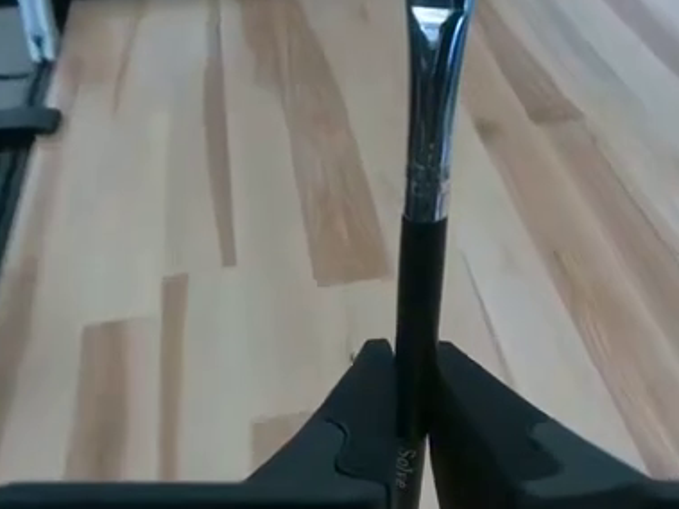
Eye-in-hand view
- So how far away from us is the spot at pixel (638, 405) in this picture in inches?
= 11.0
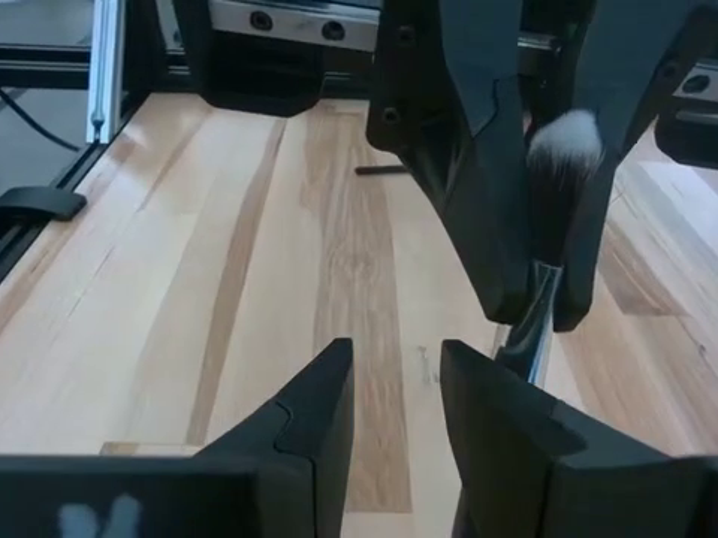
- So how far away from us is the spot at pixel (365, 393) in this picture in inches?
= 9.3
